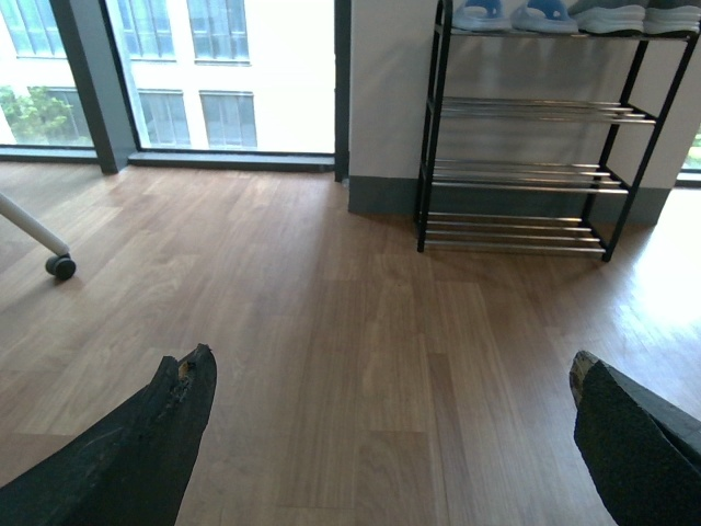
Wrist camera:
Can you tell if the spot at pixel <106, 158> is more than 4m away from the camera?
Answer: No.
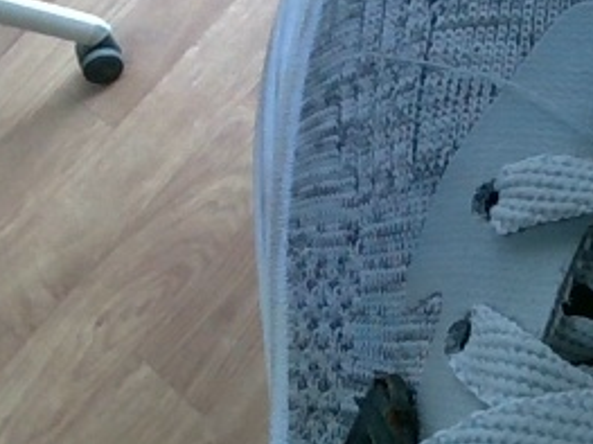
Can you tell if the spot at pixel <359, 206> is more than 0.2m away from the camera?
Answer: No.
